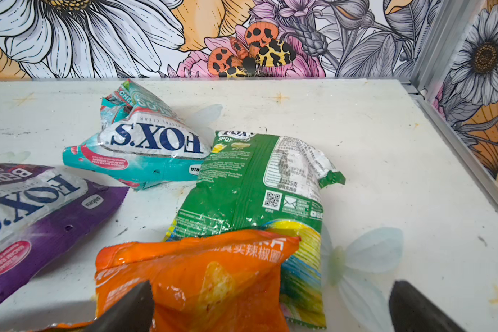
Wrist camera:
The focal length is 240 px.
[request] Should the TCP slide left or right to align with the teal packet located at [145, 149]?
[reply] left
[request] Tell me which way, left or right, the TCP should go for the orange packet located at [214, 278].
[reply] left
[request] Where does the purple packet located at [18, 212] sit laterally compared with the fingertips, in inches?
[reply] 6.7 left
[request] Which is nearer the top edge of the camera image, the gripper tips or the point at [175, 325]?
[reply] the gripper tips
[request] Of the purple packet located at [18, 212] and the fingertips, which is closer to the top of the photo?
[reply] the purple packet located at [18, 212]
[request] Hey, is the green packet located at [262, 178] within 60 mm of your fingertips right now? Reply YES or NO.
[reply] NO
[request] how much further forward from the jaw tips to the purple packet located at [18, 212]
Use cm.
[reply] 7.1
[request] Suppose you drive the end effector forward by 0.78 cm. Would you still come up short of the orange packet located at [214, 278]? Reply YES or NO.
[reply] YES
